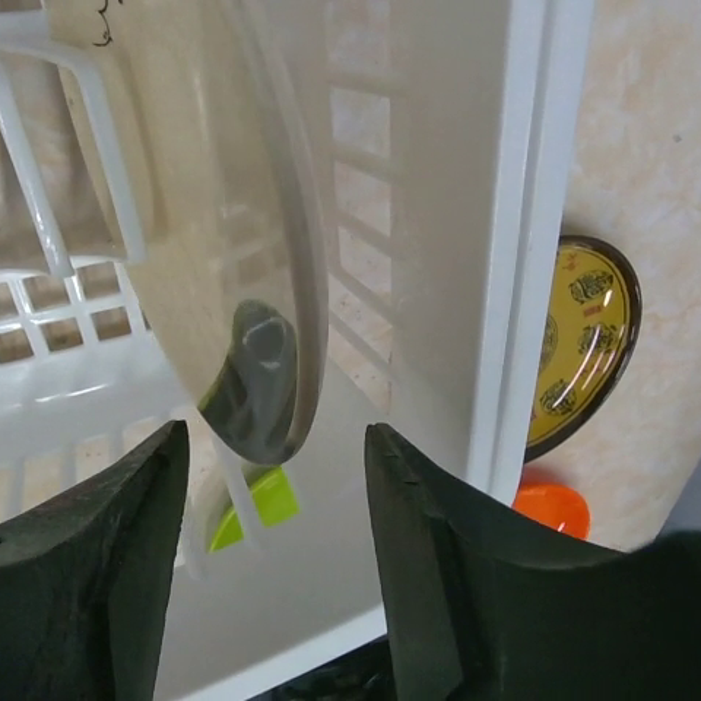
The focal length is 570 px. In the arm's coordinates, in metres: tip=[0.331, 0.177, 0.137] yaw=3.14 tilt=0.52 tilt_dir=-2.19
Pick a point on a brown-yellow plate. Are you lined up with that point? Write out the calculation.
Brown-yellow plate: pixel (593, 314)
Where the gripper would land: (199, 289)
Offset right in the image ≈ 0.231 m
Offset up in the image ≈ -0.041 m
Image right, in the arm's axes = (cos(yaw), sin(yaw)) = (cos(3.14), sin(3.14)) = (-1.000, 0.002)
Image up, in the arm's axes = (-sin(yaw), cos(yaw)) = (-0.002, -1.000)
Move = offset right · image right + offset up · image up = 0.231 · (-1.000, 0.002) + (-0.041) · (-0.002, -1.000) = (-0.231, 0.041) m
Target = tip + move = (0.331, 0.177) + (-0.231, 0.041) = (0.100, 0.218) m
Distance to move = √((-0.231)² + 0.041²) = 0.235 m
Lined up (within 0.02 m)? 0.235 ≥ 0.02, so no
